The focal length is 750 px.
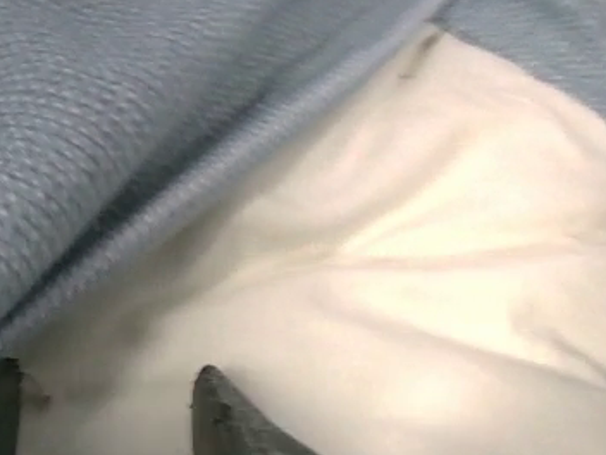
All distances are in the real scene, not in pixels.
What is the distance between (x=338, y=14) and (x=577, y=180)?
7.2cm

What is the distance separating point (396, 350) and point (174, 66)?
0.075 meters

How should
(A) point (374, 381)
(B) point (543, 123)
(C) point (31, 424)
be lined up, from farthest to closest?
1. (B) point (543, 123)
2. (A) point (374, 381)
3. (C) point (31, 424)

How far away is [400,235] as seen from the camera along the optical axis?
18.2cm

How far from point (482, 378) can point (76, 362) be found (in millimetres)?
87

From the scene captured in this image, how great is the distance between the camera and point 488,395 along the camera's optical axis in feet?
0.551

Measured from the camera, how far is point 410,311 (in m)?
0.173

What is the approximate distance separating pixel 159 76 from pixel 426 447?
0.091m

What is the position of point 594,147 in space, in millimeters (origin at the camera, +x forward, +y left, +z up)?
(212, -72, 20)

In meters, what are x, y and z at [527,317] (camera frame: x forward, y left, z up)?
(0.182, -0.049, -0.021)

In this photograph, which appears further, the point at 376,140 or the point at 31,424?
the point at 376,140

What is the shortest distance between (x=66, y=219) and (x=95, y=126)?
0.060 ft

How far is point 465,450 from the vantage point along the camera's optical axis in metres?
0.160

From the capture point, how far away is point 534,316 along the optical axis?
0.184m

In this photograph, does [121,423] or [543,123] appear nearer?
[121,423]

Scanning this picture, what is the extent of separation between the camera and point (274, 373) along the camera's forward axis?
155mm

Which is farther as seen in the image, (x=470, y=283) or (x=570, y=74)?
(x=570, y=74)

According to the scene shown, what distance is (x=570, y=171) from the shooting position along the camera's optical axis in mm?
204

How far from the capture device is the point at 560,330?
18.5 centimetres

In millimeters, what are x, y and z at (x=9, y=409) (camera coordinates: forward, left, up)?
(120, 51, -31)

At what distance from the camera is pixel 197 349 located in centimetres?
15.3

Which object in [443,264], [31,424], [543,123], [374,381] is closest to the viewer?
[31,424]
